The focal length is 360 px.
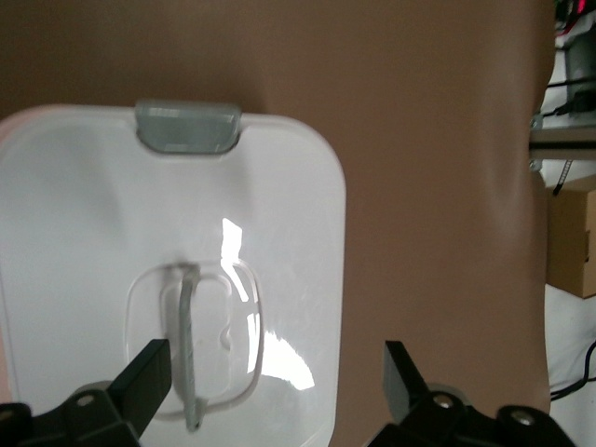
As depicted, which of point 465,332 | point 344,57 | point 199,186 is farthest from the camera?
point 465,332

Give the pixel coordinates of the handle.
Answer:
(186, 346)

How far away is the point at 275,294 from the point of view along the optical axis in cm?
29.9

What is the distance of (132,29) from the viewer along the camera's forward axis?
33.6 cm

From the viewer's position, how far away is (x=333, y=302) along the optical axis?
32.2 cm

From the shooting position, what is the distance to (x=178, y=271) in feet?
0.886

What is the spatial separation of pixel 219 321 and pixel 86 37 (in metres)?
0.283

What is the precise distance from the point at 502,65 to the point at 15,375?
598 mm

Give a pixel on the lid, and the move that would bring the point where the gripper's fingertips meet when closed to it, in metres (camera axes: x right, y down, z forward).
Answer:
(93, 204), offset (-0.130, -0.078, 0.078)

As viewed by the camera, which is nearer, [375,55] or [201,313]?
[201,313]

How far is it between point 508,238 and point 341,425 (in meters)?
0.358

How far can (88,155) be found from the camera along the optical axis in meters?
0.234

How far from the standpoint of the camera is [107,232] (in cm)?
25.0

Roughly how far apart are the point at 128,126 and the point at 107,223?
0.222 feet

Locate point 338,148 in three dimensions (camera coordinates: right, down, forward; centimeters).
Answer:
(4.4, -9.1, 41.9)

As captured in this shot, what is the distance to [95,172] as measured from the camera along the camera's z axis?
23.7cm

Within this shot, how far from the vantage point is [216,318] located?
28.6 centimetres

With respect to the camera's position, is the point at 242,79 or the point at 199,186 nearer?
the point at 199,186

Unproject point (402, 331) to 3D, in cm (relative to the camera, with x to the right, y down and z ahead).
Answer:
(14.2, 14.5, 50.0)
